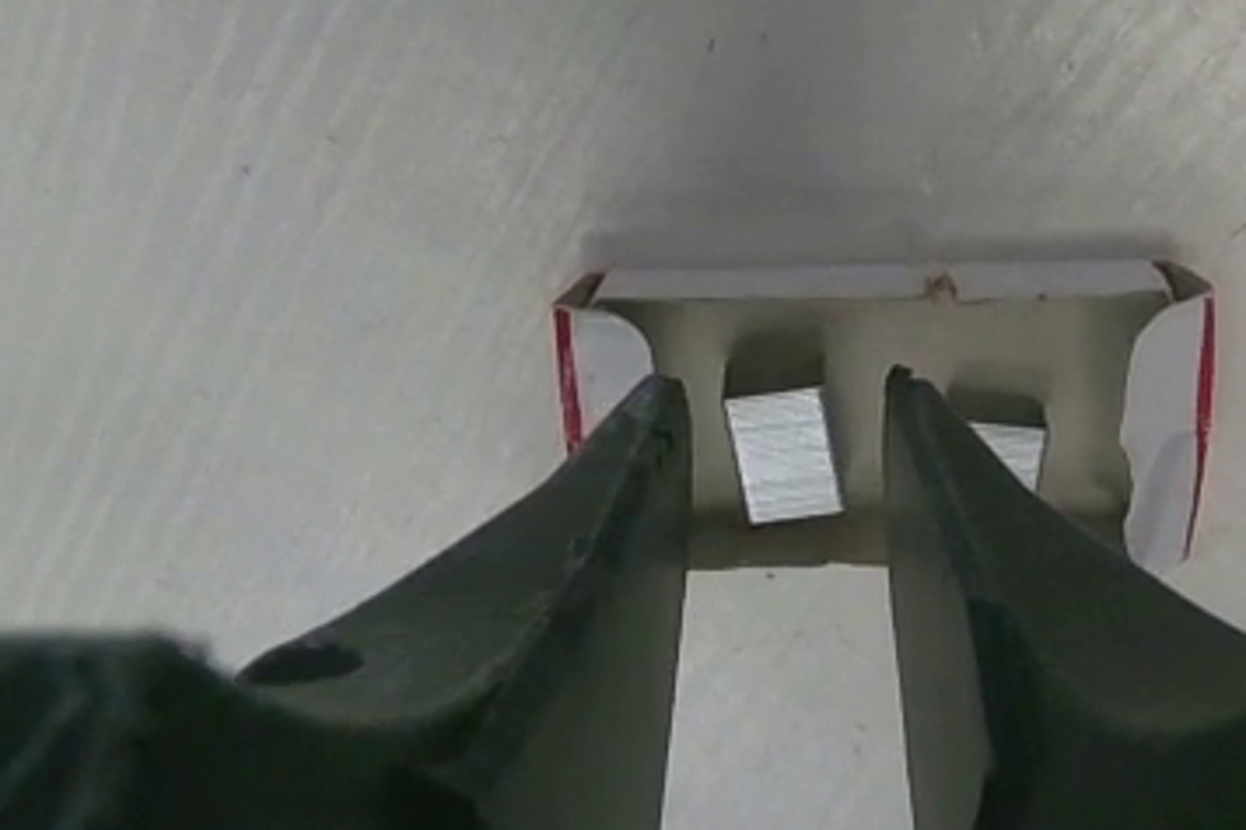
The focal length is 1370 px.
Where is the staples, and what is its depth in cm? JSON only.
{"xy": [785, 457], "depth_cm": 16.7}
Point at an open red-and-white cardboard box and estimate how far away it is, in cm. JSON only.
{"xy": [883, 288], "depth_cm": 16.0}
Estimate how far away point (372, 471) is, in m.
0.176
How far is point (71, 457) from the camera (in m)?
0.176
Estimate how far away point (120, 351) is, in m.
0.170
